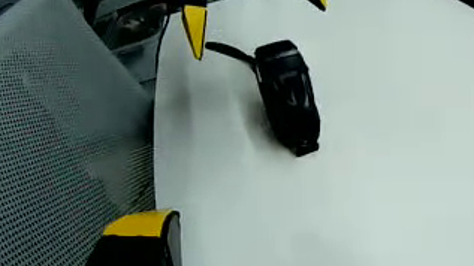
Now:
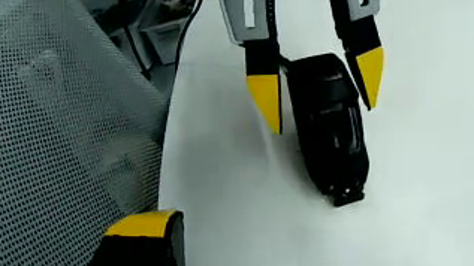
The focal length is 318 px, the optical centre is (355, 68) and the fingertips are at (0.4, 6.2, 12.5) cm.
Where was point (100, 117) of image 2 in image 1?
[101, 119]
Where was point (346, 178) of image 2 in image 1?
[303, 132]
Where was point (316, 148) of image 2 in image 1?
[279, 111]
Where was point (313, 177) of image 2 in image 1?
[277, 136]
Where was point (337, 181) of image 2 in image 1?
[296, 135]
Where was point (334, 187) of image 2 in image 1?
[294, 140]
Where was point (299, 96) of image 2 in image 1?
[265, 71]
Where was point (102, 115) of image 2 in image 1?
[103, 117]
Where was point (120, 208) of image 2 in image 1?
[116, 209]
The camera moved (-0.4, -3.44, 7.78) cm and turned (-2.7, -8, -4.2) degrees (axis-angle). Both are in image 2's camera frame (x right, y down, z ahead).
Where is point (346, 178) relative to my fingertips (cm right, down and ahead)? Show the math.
Same point in image 1: (303, 132)
Lens distortion: small
With the camera's turn undone = (303, 132) rotated by (2.7, 8, 4.2) degrees = (344, 113)
Disparity in y = 113 − 178 = -65 px
Pixels from centre = 113 − 68 = 45 px
Depth = (focal length × move down − pixels from centre × move ahead) / disparity = (318 × (-3.44) − 45 × 7.78) / (-65) = (-1093.92 − 350.1) / (-65) = -1444.02 / (-65) = 22.2 cm
Right of the camera ≈ -0.7 cm
Down from the camera ≈ 8.0 cm
Offset = (right, down, depth) − fingertips = (-0.7, 8.0, 22.2) − (0.4, 6.2, 12.5) = (-1.1, 1.8, 9.7) cm
Would closing now pinch that exact spot? no
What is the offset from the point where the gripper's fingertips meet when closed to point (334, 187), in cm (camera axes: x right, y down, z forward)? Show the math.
Same point in image 1: (294, 140)
Lens distortion: small
With the camera's turn undone = (294, 140) rotated by (2.7, 8, 4.2) degrees = (335, 120)
Disparity in y = 120 − 187 = -67 px
Pixels from centre = 120 − 68 = 52 px
Depth = (focal length × move down − pixels from centre × move ahead) / disparity = (318 × (-3.44) − 52 × 7.78) / (-67) = (-1093.92 − 404.56) / (-67) = -1498.48 / (-67) = 22.4 cm
Right of the camera ≈ -1.5 cm
Down from the camera ≈ 8.8 cm
Offset = (right, down, depth) − fingertips = (-1.5, 8.8, 22.4) − (0.4, 6.2, 12.5) = (-1.9, 2.6, 9.9) cm
Would closing now pinch that exact spot? no
